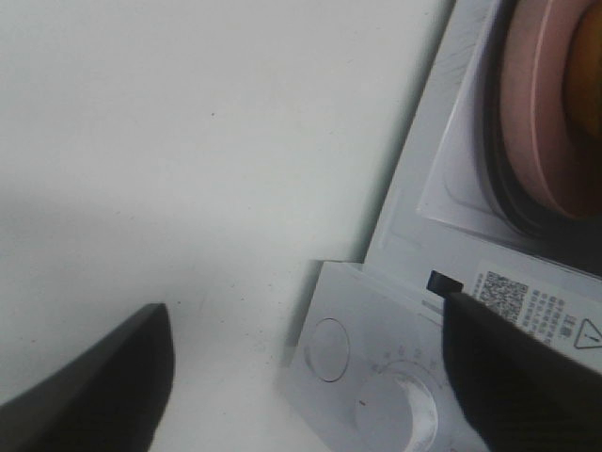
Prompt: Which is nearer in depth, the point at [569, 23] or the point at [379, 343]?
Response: the point at [379, 343]

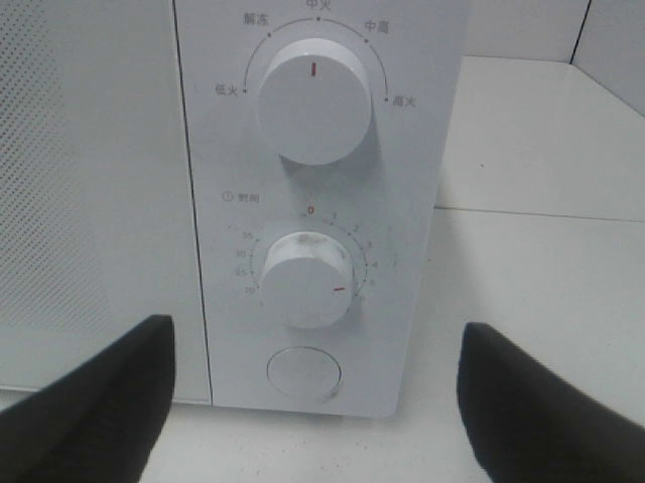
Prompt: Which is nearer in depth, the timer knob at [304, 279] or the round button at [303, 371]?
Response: the timer knob

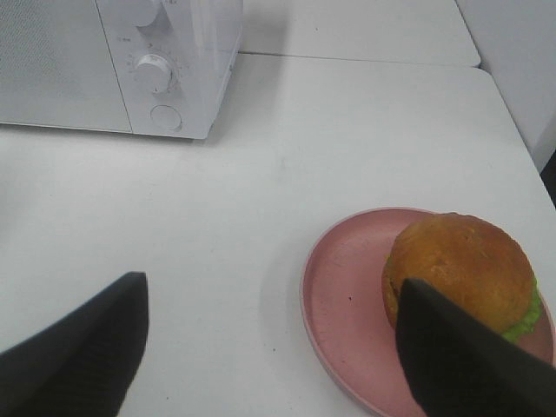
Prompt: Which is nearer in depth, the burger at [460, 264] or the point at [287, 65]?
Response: the burger at [460, 264]

